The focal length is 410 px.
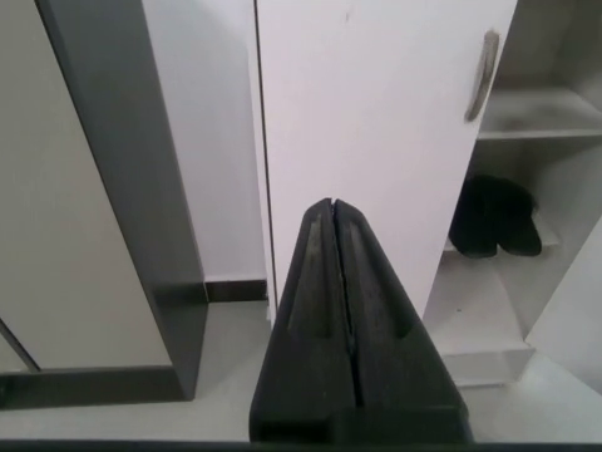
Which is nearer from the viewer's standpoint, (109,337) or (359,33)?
(359,33)

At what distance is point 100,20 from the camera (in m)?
0.51

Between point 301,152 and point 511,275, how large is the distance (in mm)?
633

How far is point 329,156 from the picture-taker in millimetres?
550

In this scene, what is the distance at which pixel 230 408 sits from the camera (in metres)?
0.89

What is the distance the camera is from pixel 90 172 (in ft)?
1.69

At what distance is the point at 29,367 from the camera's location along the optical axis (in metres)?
0.78

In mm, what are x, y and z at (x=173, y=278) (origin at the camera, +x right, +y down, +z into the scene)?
(-249, 103, 801)

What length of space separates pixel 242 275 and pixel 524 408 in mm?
727

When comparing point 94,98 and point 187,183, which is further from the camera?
point 187,183

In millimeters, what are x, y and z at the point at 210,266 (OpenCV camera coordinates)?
(-230, 104, 1037)

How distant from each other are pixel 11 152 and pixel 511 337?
0.93 meters

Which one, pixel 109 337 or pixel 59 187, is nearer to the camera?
pixel 59 187

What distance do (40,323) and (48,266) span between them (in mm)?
149

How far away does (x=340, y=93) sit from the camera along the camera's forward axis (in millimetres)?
491

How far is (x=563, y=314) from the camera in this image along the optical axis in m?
0.76

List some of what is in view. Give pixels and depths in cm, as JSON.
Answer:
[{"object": "dark cabinet", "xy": [114, 188], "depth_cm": 54.3}]

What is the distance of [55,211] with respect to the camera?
1.804 feet
